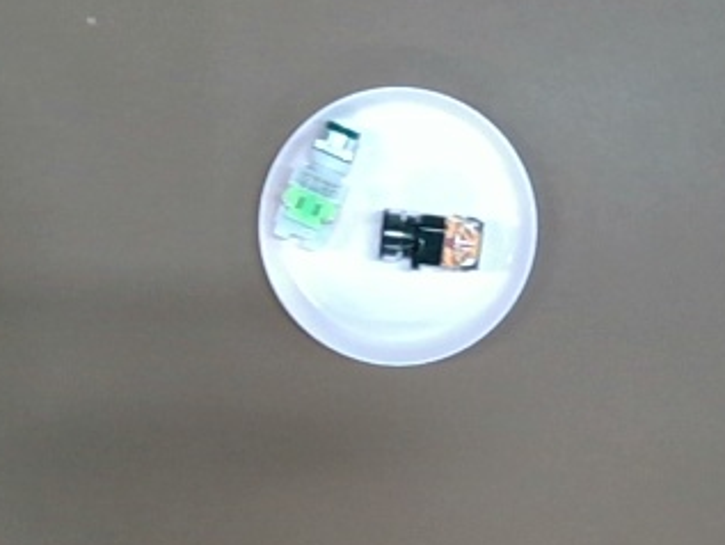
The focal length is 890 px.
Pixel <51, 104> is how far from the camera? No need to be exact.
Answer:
0.62 metres.
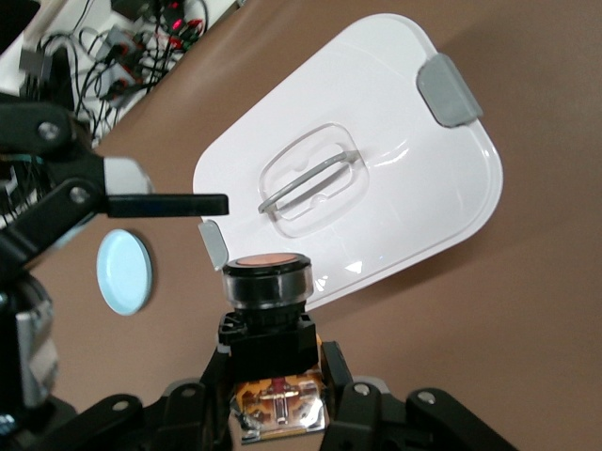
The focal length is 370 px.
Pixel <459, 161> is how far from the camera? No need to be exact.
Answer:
0.31 metres.
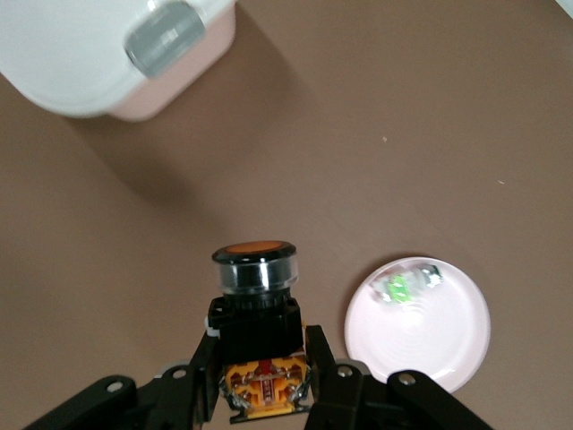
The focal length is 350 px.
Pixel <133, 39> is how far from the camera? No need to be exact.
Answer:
0.28 metres.
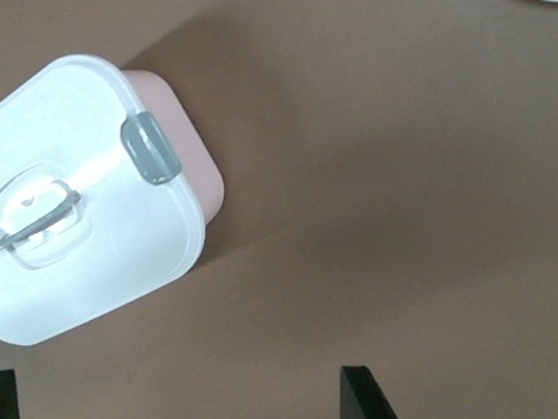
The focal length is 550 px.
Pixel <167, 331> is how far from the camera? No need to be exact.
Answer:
0.73 metres.
